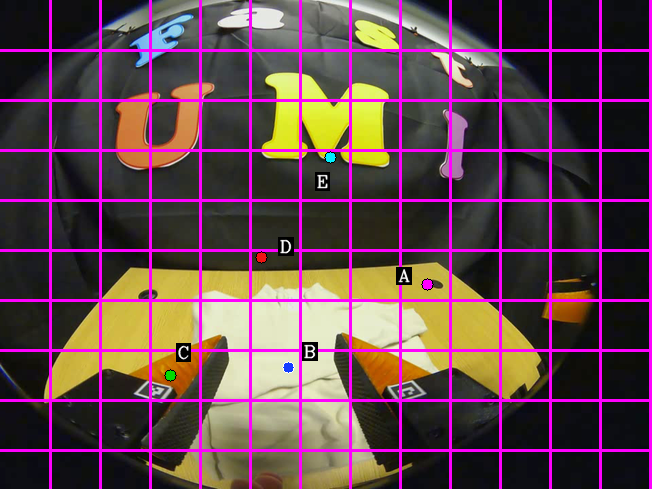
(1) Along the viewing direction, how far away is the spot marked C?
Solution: 6.8 centimetres
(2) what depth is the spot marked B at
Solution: 27.9 centimetres
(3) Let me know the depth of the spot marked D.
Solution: 59.5 centimetres
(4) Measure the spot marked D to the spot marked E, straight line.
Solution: 36.5 centimetres
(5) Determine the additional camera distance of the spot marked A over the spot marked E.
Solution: 9.3 centimetres
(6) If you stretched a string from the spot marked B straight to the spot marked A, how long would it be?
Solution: 50.4 centimetres
